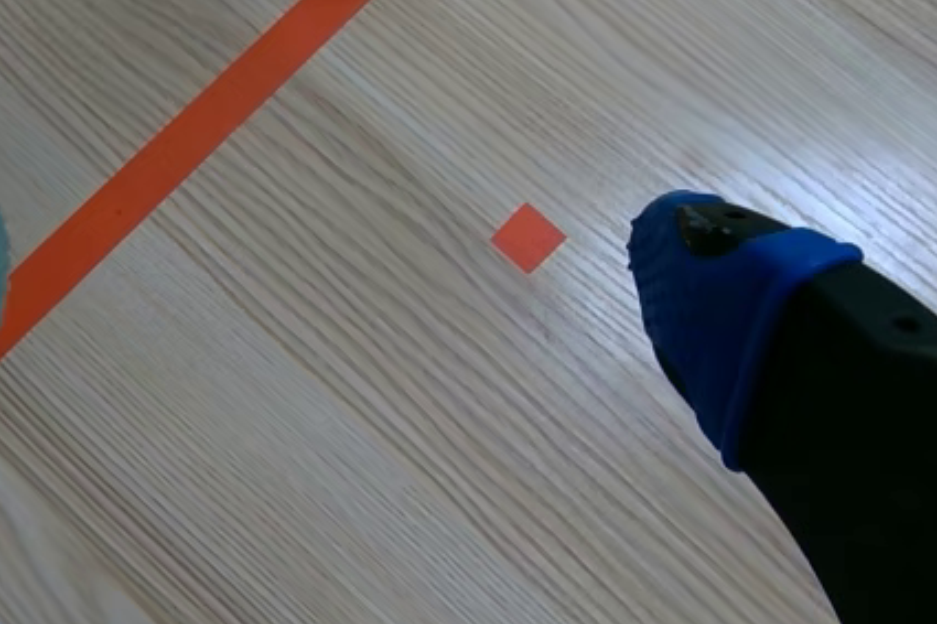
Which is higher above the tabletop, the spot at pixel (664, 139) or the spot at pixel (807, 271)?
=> spot at pixel (807, 271)
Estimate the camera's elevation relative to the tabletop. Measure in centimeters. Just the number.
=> 29.8
